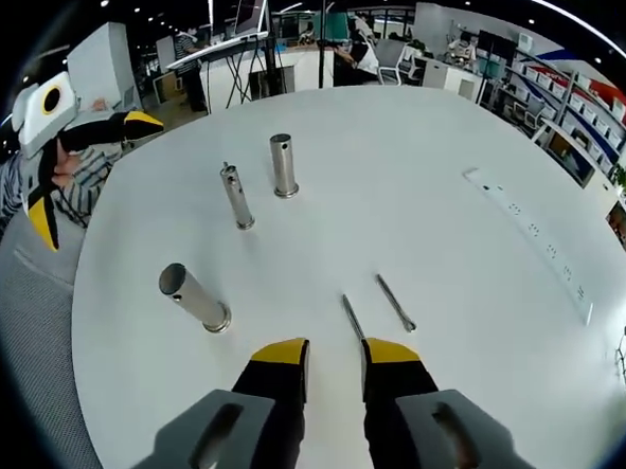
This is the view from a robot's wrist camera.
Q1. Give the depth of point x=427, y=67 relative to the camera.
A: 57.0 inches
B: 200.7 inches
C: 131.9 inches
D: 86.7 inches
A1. D

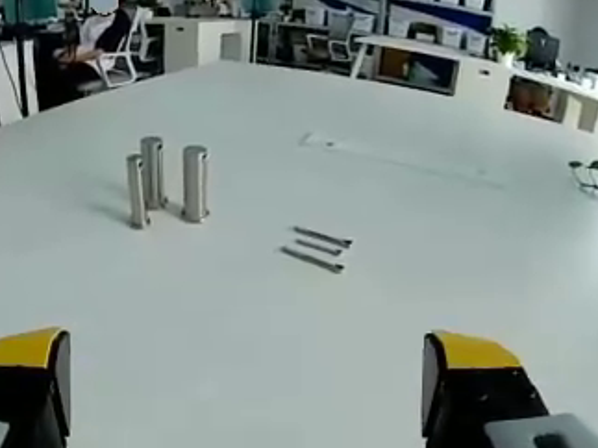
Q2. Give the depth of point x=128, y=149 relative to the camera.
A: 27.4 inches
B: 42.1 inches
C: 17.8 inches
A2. C

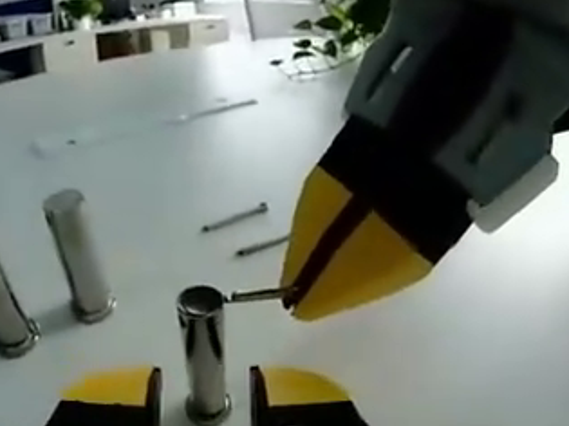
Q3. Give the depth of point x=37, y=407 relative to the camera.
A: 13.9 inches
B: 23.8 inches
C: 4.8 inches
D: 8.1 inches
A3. C

